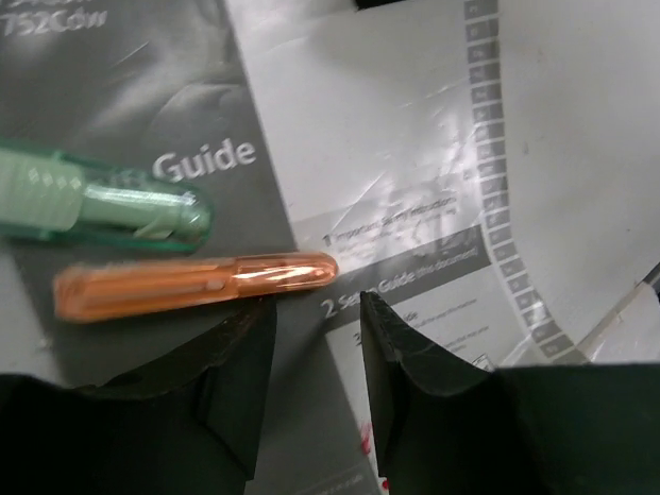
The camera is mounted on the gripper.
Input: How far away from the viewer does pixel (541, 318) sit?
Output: 220 millimetres
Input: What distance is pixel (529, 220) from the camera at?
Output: 217 millimetres
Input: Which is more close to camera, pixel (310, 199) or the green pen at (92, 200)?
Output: the green pen at (92, 200)
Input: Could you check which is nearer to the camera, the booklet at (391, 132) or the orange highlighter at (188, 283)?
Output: the orange highlighter
